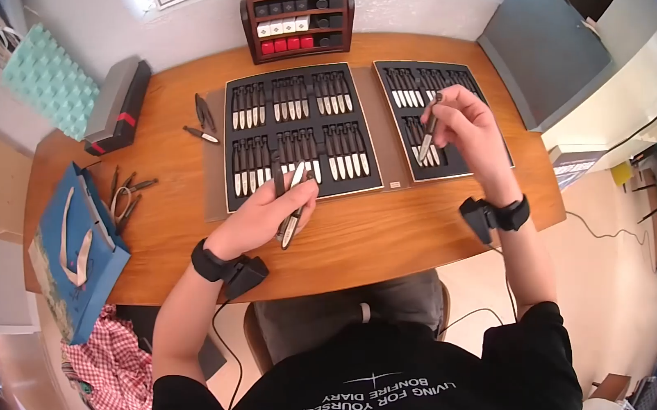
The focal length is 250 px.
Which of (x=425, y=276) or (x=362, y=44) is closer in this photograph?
(x=362, y=44)

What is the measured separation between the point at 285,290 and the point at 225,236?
121mm

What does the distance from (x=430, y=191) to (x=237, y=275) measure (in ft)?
0.986

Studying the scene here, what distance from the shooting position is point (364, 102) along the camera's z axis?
1.289 ft

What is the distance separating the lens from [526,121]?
0.411m

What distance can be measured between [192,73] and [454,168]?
54.5 centimetres

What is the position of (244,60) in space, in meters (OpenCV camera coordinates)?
(-0.173, -0.294, 0.434)

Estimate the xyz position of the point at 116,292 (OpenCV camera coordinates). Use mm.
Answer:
(-389, 162, 318)

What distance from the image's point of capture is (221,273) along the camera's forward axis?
0.911 ft

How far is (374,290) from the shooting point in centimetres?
50.0

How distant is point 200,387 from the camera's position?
245mm

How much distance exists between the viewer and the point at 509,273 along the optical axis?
0.966 feet

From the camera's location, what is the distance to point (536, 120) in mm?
398

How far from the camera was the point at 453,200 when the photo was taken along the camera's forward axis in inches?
14.65

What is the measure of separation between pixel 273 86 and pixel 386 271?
0.348 metres

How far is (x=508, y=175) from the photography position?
23.7 centimetres

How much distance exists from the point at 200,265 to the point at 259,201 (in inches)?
4.26

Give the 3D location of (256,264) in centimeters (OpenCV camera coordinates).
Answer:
(-8.7, 7.3, 29.3)

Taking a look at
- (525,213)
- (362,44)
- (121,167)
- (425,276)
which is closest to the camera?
(525,213)

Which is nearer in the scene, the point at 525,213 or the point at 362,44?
the point at 525,213

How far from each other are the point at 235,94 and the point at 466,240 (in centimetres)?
45.8

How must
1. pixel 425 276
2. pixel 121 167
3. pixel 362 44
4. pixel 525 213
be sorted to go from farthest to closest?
pixel 425 276 → pixel 362 44 → pixel 121 167 → pixel 525 213
